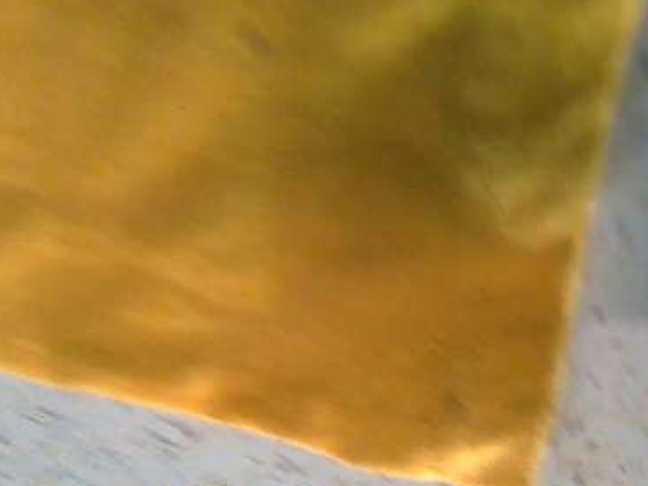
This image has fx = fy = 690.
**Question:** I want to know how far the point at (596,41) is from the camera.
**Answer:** 8.8 cm.

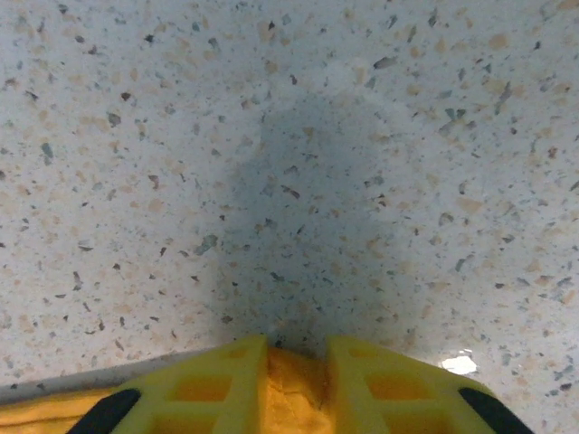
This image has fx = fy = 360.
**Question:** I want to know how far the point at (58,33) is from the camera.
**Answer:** 8.4 cm.

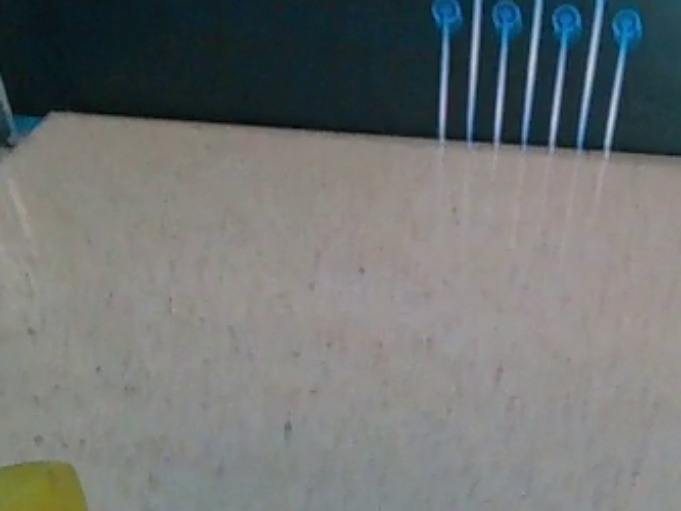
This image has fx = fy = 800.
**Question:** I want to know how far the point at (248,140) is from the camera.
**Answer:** 52.8 cm.

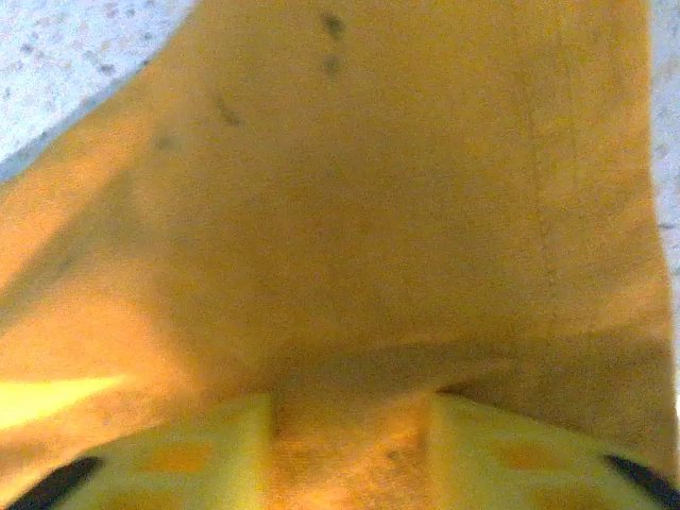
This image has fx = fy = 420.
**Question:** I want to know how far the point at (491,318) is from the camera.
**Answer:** 8.8 cm.

